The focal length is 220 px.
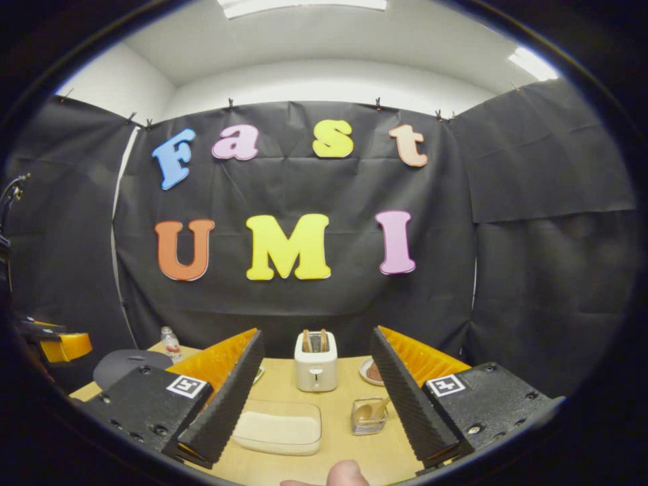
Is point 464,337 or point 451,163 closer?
point 464,337

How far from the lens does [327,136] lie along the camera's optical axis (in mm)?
1015

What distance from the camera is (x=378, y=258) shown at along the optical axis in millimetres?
934

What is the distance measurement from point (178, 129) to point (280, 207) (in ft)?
2.596

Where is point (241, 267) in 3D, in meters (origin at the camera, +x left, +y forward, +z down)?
(0.349, 0.879, 0.119)

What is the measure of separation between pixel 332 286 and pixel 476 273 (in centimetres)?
77.8

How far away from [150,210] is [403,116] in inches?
61.14

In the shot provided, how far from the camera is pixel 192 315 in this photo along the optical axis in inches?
32.04

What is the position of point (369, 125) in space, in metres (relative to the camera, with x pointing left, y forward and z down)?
(-0.270, 1.067, -0.769)

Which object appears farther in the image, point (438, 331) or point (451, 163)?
point (451, 163)

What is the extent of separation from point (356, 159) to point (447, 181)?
537 millimetres

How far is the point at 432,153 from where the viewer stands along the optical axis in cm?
106.2

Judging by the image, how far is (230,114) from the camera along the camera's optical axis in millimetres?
941

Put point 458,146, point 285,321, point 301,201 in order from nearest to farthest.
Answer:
point 285,321
point 301,201
point 458,146

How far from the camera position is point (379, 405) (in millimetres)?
348

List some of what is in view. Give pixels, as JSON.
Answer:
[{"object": "rice dish", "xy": [278, 428]}]

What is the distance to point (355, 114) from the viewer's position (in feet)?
3.468

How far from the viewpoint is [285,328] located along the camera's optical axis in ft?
2.808
